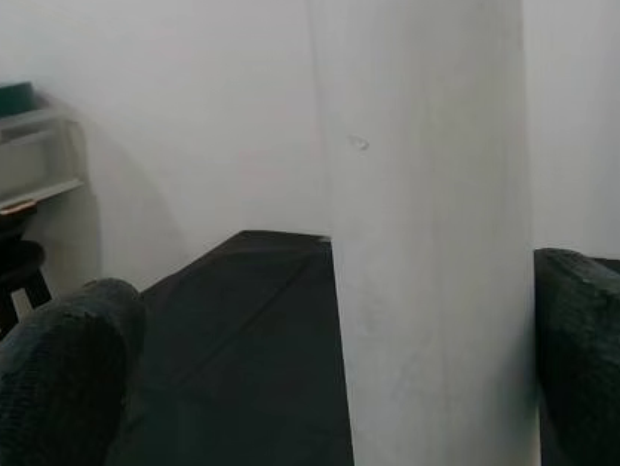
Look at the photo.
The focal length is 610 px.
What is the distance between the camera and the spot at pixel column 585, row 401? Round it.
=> about 8 cm
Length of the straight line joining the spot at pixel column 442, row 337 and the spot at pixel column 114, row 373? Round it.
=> about 5 cm
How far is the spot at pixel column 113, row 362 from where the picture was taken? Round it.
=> about 8 cm
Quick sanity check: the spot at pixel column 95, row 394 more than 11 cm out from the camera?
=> no
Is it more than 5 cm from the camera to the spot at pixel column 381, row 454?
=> yes
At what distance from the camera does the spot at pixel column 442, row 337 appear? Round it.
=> about 8 cm
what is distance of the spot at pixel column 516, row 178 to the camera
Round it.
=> about 8 cm
